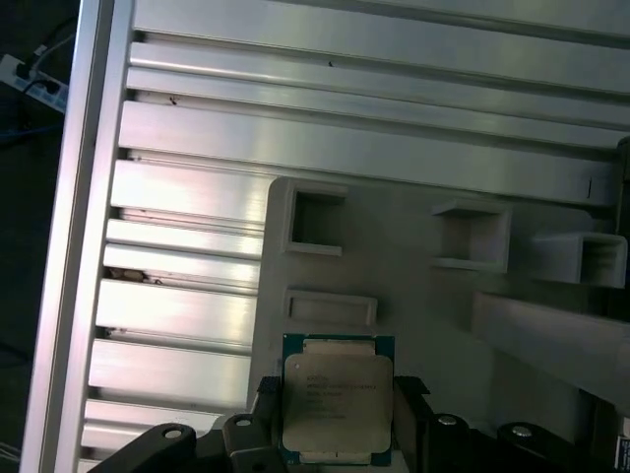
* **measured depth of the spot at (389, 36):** 0.262 meters
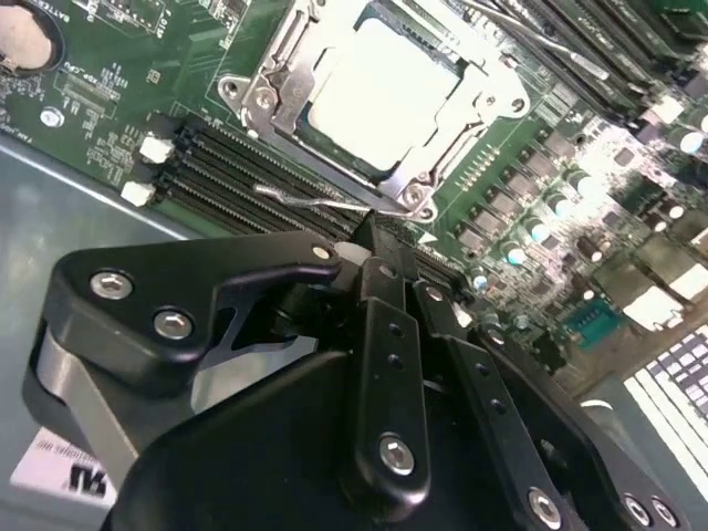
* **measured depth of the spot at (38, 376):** 0.078 meters
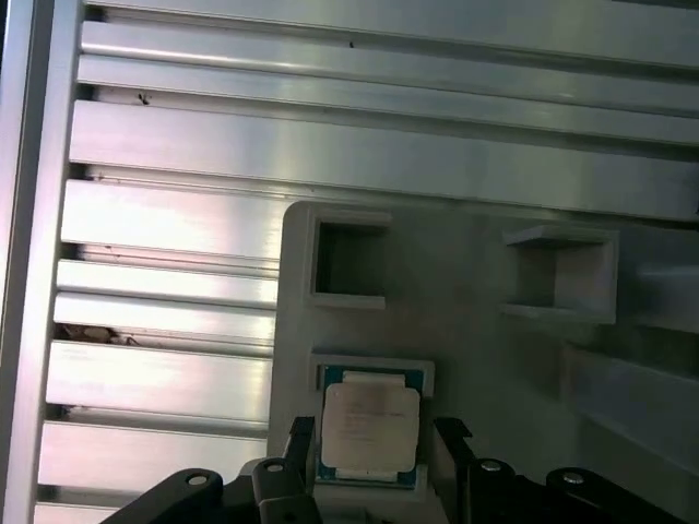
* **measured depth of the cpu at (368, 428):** 0.193 meters
